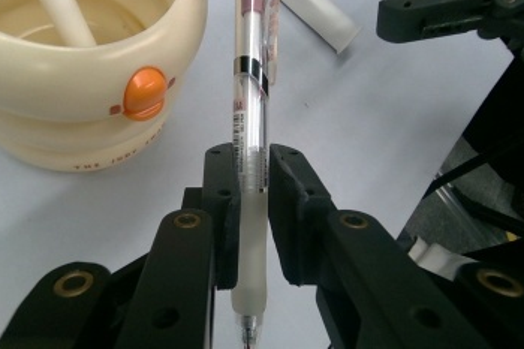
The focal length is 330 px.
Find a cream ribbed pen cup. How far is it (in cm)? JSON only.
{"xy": [69, 102], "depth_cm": 9.8}
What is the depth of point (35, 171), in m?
0.167
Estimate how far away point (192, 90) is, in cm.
21.3
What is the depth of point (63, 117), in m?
0.105
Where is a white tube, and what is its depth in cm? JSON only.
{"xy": [328, 15], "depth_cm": 25.0}
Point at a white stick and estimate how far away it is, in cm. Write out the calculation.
Position in the image: (53, 5)
Edge pixels: (55, 23), (80, 10)
Size in pixels = √((80 - 55)² + (23 - 10)²) = 28 px
Physical size ≈ 1.1 cm
Distance = focal length · physical size / size in pixels = 330 · 1.1 / 28 = 13.0 cm
